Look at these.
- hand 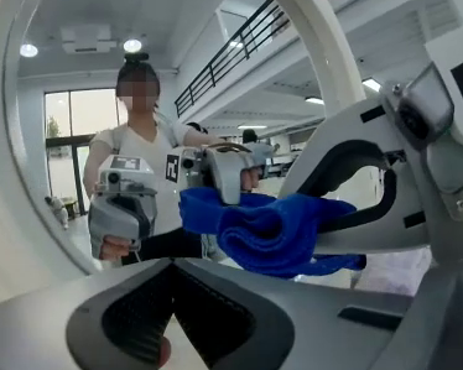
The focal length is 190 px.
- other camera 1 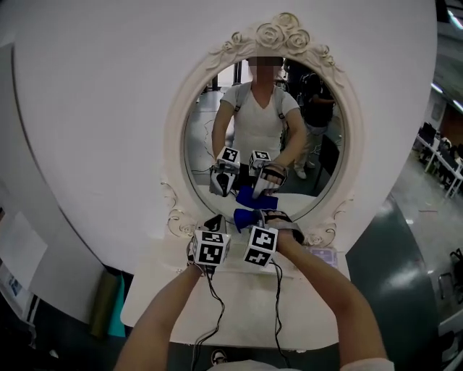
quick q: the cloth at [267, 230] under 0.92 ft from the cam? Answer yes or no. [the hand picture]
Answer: yes
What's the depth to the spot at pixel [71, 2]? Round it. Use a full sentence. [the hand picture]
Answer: The camera is separated from the spot at pixel [71, 2] by 7 ft.
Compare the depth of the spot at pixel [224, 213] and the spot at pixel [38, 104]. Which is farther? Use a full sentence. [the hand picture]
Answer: Of the spot at pixel [224, 213] and the spot at pixel [38, 104], the one farther from the camera is the spot at pixel [38, 104].
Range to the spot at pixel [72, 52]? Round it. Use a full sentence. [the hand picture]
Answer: From where the picture was taken, the spot at pixel [72, 52] is about 11 ft away.
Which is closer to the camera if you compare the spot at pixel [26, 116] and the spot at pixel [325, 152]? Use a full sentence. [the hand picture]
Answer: The spot at pixel [26, 116] and the spot at pixel [325, 152] differ in depth, and the closer of them is the spot at pixel [325, 152].
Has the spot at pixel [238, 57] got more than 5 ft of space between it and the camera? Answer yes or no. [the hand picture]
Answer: yes
